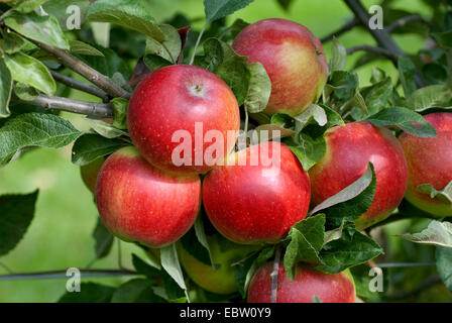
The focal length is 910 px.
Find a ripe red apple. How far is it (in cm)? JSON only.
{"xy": [182, 117], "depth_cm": 60.1}
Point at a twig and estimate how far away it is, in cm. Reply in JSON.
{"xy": [85, 71], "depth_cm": 62.5}
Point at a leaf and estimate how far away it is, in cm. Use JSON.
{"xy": [404, 121], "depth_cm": 65.6}
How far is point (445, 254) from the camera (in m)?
0.668
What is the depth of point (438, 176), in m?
0.679
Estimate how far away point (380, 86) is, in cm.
71.3
